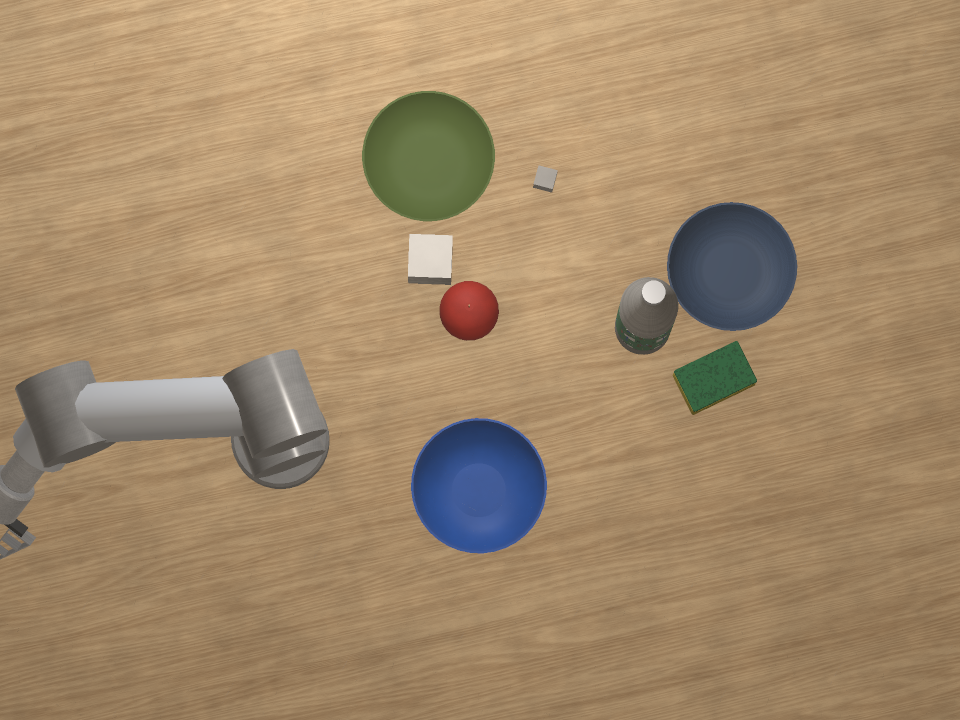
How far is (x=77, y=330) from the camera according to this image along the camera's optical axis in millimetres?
5259

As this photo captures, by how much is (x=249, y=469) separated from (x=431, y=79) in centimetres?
59.3

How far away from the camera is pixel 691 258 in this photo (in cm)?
527.0

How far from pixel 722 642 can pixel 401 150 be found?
0.796 metres

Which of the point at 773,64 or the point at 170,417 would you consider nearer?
the point at 170,417

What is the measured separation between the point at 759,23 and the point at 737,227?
287 millimetres

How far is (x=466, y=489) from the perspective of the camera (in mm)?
5228

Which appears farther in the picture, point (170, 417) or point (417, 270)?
point (417, 270)

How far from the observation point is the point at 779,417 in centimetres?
524.8

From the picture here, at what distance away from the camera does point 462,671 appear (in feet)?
17.053

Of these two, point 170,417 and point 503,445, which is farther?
point 503,445

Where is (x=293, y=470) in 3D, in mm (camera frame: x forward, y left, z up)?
(5199, 249, -148)

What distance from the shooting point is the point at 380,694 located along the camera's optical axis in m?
5.193

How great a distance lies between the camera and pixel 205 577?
17.105ft

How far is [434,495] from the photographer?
5218mm

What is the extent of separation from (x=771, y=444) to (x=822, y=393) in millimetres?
98

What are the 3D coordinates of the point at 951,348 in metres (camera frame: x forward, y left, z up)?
(5.263, -0.638, 0.016)
